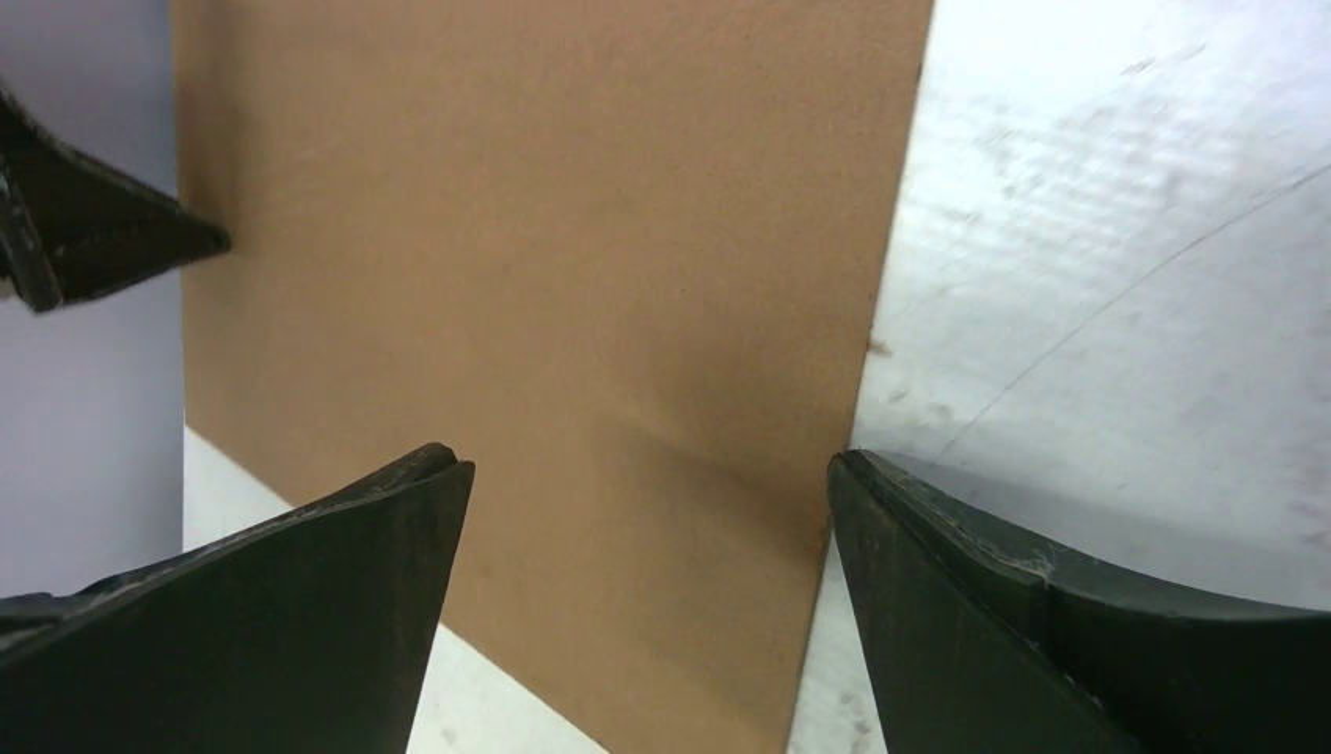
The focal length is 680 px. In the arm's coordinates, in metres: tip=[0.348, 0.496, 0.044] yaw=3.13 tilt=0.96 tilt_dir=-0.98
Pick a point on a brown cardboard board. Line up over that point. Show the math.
Brown cardboard board: at (551, 195)
Spot straight below the gripper: (714, 438)
Error right in the image ~ -0.057 m
Error up in the image ~ 0.063 m
Image right, in the arm's axes = (cos(yaw), sin(yaw)) = (cos(3.13), sin(3.13)) = (-1.000, 0.012)
Image up, in the arm's axes = (-sin(yaw), cos(yaw)) = (-0.012, -1.000)
Move = error right * image right + error up * image up = -0.057 * (-1.000, 0.012) + 0.063 * (-0.012, -1.000) = (0.056, -0.064) m
Target = tip + move = (0.348, 0.496) + (0.056, -0.064) = (0.404, 0.432) m
Distance to move = sqrt(0.056**2 + (-0.064)**2) = 0.085 m
Lined up before moving (within 0.02 m)? 0.085 >= 0.02, so no
